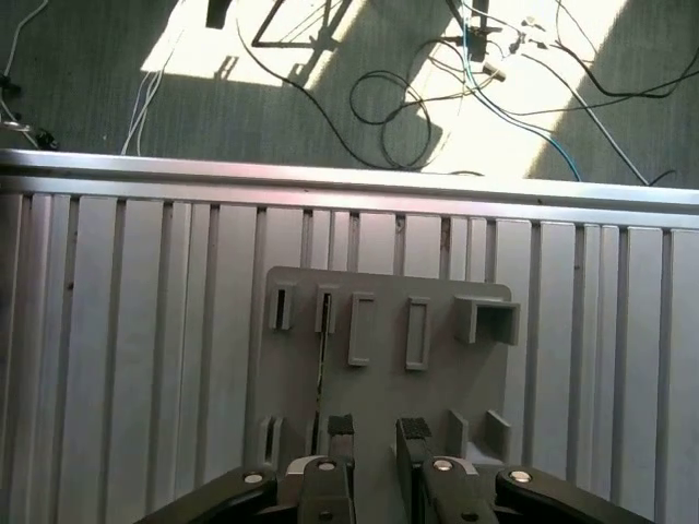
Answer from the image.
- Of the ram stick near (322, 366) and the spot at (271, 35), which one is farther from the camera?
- The spot at (271, 35)
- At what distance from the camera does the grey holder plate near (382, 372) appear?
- 14.2 inches
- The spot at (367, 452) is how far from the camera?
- 14.1 inches
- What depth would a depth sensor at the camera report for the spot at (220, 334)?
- 14.4 inches
